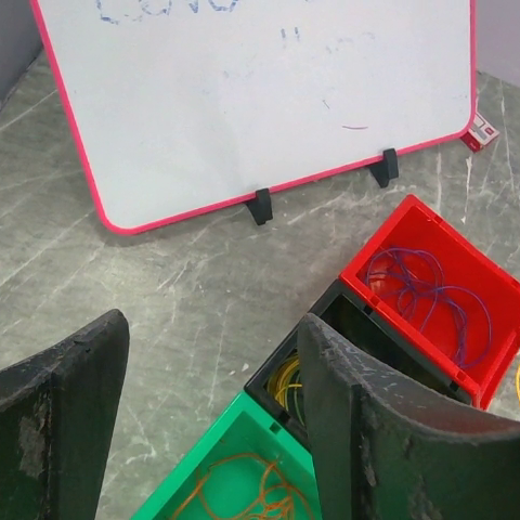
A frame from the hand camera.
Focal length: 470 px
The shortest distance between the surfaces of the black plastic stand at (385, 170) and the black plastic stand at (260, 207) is 13.4 centimetres.
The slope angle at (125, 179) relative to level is 41°.
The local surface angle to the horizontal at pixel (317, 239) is 0°.
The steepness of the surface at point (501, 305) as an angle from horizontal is 83°.
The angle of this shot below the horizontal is 63°.
